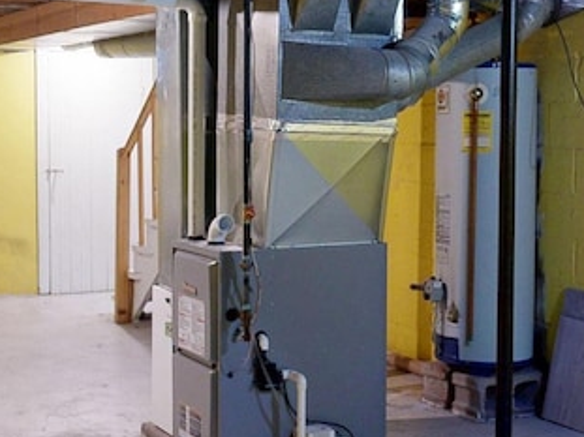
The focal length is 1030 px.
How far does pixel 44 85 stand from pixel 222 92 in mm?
3888

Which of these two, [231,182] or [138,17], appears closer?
[231,182]

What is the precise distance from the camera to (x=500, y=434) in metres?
3.57

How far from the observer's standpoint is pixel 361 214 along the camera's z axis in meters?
3.70

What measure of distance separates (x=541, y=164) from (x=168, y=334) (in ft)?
6.05

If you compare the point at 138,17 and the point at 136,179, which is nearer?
the point at 138,17

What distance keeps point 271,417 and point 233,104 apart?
1.10m

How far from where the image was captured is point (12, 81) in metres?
7.16

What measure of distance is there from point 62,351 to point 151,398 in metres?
1.21

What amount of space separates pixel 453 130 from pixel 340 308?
117cm

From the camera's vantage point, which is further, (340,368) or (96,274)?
(96,274)

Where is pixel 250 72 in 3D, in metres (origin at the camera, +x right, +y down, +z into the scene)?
(-0.14, -0.50, 3.51)

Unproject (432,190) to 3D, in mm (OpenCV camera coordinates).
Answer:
(691, -140, 5140)

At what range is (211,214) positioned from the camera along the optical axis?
394 centimetres

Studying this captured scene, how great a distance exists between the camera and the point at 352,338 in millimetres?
3743

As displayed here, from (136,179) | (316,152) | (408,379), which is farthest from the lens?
(136,179)

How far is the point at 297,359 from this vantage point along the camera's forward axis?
3.64 meters

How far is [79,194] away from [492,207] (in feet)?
12.6

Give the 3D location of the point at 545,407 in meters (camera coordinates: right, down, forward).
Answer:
(1.07, 0.80, 4.50)

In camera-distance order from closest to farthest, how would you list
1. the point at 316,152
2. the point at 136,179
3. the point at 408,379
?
the point at 316,152
the point at 408,379
the point at 136,179

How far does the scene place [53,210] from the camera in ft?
24.1

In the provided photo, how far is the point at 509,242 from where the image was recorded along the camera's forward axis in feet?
11.5

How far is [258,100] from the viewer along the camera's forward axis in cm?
349
